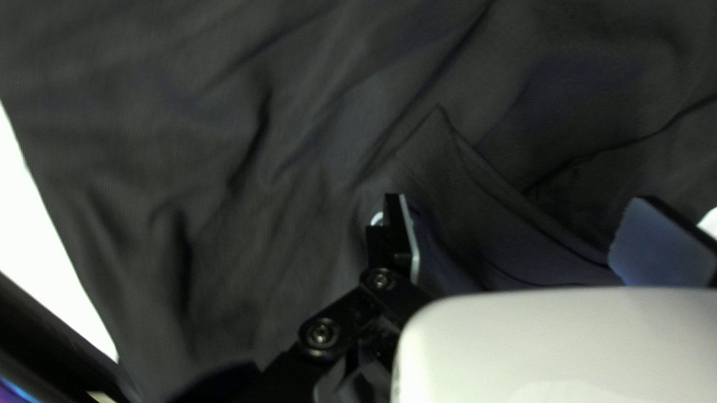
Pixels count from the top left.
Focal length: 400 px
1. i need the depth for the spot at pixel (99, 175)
16.3 centimeters.
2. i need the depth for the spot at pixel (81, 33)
14.7 centimeters.
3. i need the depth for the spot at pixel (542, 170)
21.4 centimeters.
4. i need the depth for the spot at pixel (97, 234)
16.8 centimeters.
